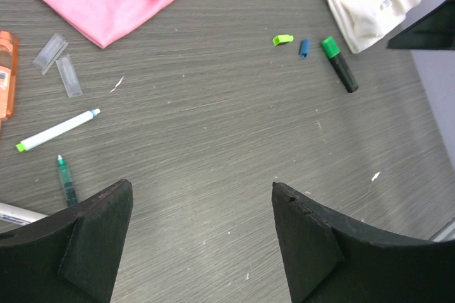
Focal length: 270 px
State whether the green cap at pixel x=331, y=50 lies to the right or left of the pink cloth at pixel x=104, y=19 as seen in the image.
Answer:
right
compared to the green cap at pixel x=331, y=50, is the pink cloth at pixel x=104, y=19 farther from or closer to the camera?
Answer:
closer
